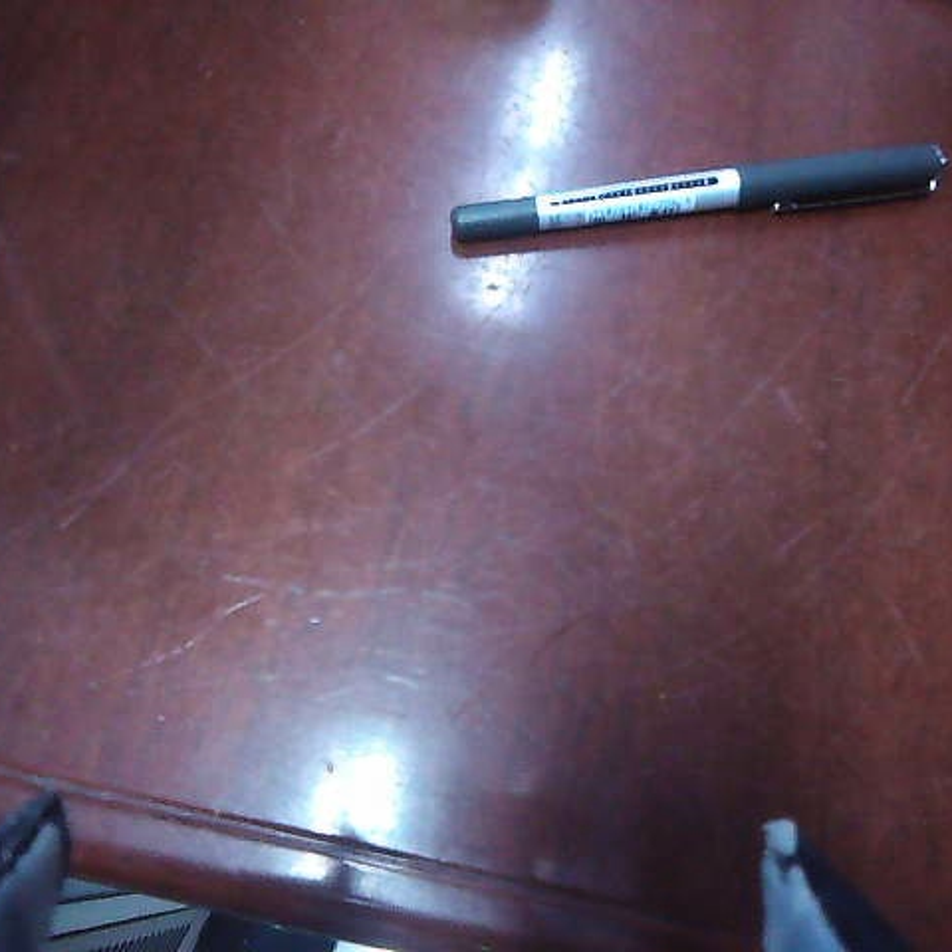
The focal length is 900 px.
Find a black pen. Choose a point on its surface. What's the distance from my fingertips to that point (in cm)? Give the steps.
Where the fingertips would meet: pixel (410, 839), depth ≈ 9.5 cm
Black pen: pixel (903, 169), depth ≈ 24.5 cm
Ahead = object depth − fingertip depth = 24.5 − 9.5 = 15.0 cm
Right of the fingertips ≈ 11.9 cm
Down from the fingertips ≈ -12.1 cm
Total distance = √(ahead² + right² + down²) = √(15.0² + 11.9² + (-12.1)²) = 22.6 cm
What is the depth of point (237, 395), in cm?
23.5
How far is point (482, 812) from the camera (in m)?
0.198
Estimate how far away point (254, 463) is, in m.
0.228
